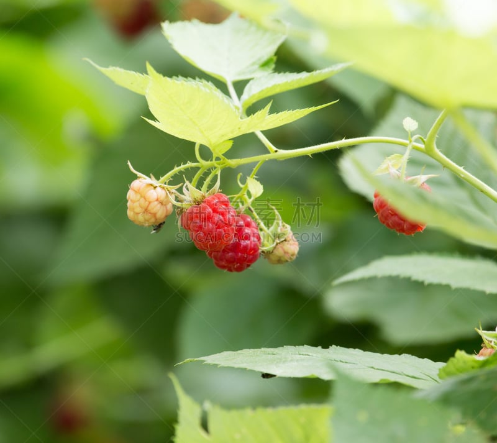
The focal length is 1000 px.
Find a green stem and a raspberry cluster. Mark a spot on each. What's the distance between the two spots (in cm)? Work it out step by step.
Green stem: at (323, 148), depth ≈ 29.4 cm
Raspberry cluster: at (223, 233), depth ≈ 32.7 cm
Offset in the image plane ≈ 3.9 cm
Depth offset = 32.7 − 29.4 = 3.3 cm
Distance = √(offset in the image plane² + depth offset²) = √(3.9² + 3.3²) = 5.1 cm
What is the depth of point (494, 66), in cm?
21.9
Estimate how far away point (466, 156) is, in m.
0.39
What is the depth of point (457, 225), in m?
0.23
